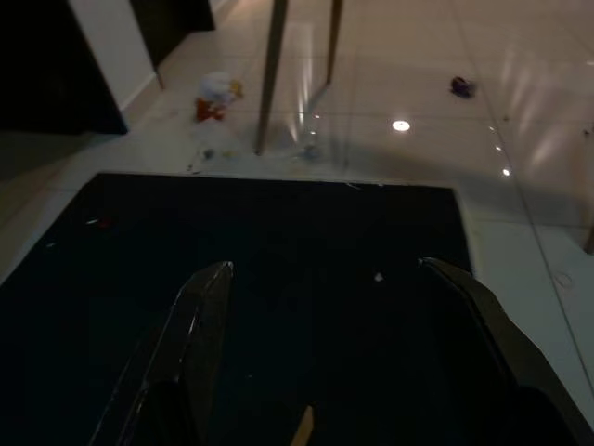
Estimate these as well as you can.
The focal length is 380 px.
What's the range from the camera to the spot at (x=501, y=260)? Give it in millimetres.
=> 920 millimetres
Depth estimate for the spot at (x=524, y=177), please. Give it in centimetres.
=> 111.1 centimetres
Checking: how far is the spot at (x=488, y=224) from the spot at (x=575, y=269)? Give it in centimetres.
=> 21.4 centimetres
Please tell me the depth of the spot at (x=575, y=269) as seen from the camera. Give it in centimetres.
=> 89.3 centimetres
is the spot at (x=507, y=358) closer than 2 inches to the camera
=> No
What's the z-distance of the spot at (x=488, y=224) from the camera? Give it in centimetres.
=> 99.7 centimetres
